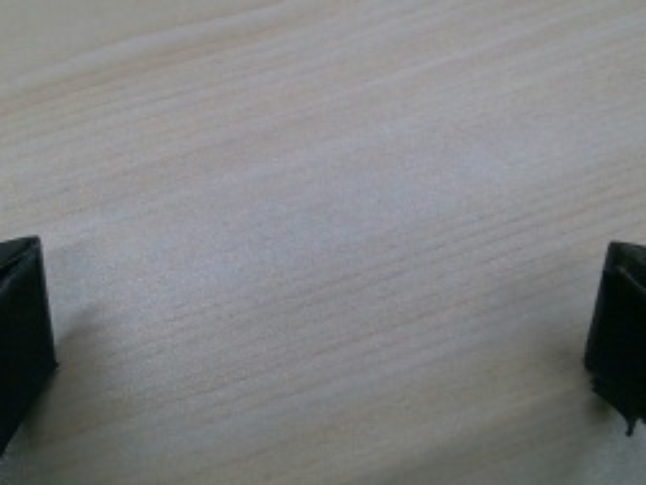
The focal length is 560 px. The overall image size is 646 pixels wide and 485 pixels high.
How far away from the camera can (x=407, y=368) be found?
0.331 ft

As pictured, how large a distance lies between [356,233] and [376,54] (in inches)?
1.84

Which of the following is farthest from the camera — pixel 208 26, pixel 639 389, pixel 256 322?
pixel 208 26

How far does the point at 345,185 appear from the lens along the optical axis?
0.115 m

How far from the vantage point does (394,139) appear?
121mm

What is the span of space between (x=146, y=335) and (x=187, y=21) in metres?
0.078

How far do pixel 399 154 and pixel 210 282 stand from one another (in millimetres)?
48

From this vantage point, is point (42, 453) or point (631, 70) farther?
point (631, 70)

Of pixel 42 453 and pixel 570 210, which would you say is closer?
pixel 42 453

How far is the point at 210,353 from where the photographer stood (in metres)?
0.099

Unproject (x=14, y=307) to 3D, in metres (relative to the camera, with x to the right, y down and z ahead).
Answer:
(-0.043, 0.009, 0.073)

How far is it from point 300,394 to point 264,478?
0.59 inches

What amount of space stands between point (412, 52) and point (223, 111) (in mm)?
47

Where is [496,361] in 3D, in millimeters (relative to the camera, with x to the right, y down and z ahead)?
(31, 21, 103)

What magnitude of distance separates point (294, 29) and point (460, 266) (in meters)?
0.069

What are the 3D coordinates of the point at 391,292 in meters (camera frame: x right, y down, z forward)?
(0.013, 0.009, 0.107)

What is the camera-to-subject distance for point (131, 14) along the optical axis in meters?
0.131

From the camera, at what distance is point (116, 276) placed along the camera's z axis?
10.4cm

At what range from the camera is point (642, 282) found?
8.0 centimetres

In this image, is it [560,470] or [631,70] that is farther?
[631,70]

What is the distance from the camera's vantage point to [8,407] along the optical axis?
7.3 centimetres

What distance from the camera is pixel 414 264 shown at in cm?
10.9

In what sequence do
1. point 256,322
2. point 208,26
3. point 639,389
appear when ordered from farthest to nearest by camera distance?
point 208,26 > point 256,322 > point 639,389
